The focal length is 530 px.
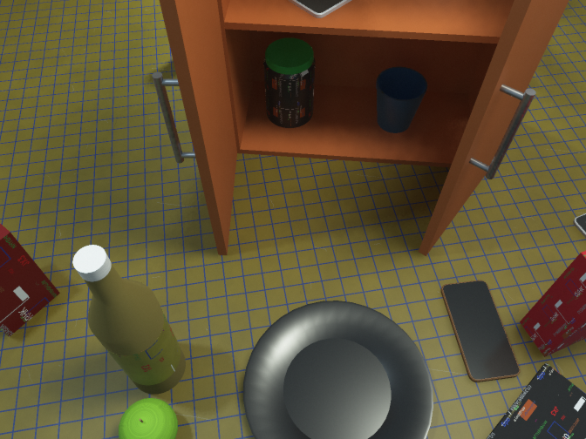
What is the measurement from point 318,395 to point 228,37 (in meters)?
0.526

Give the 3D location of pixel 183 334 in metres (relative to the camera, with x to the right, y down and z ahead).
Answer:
(-0.159, 0.167, 0.761)

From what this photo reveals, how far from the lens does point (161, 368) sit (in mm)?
652

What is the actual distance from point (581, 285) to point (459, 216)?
27.5cm

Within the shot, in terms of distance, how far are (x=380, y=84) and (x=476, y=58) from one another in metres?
0.188

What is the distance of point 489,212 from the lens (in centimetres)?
88.4

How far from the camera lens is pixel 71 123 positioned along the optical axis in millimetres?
1002

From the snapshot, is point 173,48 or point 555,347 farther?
point 555,347

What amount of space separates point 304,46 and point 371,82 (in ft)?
0.631

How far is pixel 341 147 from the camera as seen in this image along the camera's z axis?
95.1 cm

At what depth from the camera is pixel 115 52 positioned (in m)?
1.119

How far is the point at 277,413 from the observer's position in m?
0.691

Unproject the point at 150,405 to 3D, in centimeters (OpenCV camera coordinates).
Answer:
(-17.5, 22.9, 64.5)

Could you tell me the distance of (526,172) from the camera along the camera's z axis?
3.056 feet

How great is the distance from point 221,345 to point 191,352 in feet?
0.140

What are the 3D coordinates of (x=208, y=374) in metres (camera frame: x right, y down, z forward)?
(-0.117, 0.216, 0.728)

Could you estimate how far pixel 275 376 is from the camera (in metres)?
0.719

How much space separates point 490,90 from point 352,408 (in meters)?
0.434

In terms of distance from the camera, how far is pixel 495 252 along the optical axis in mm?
839
